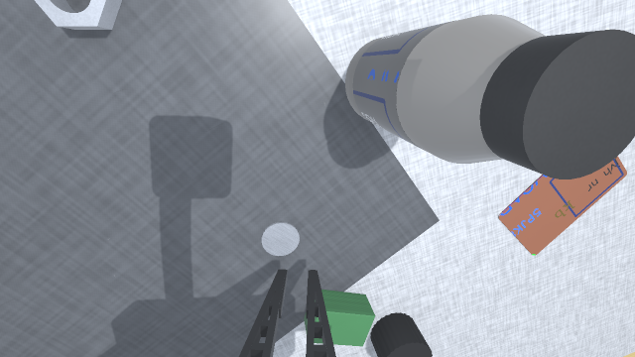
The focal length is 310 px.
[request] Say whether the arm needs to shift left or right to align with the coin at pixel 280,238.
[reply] left
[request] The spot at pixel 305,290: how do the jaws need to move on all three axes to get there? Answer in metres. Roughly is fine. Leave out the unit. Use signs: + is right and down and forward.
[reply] 0.00, 0.03, 0.02
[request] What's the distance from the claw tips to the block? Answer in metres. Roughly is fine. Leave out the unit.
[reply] 0.05
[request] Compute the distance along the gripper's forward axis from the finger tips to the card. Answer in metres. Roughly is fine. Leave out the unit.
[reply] 0.05
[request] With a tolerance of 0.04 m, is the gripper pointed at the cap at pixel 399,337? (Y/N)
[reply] N.
